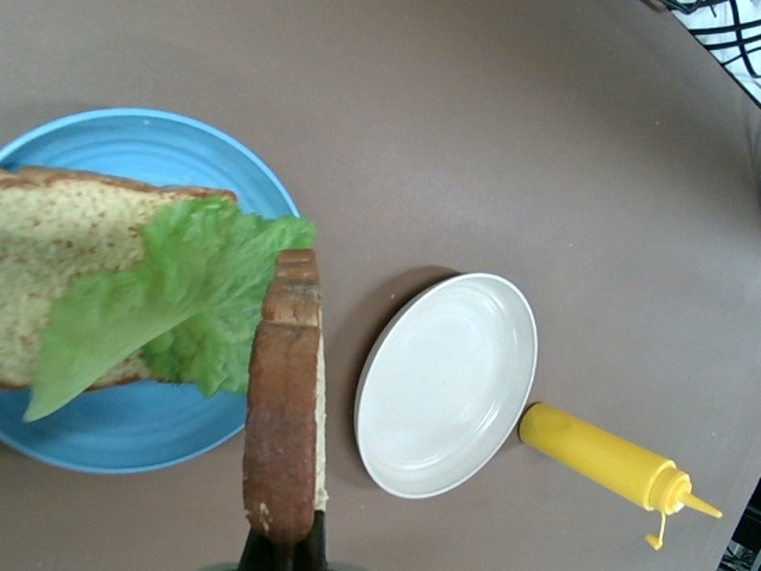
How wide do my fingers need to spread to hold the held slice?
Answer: 16 millimeters
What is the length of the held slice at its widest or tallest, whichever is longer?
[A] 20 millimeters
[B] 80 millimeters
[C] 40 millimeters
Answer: [B] 80 millimeters
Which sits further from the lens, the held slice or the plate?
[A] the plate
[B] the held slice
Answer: [A] the plate
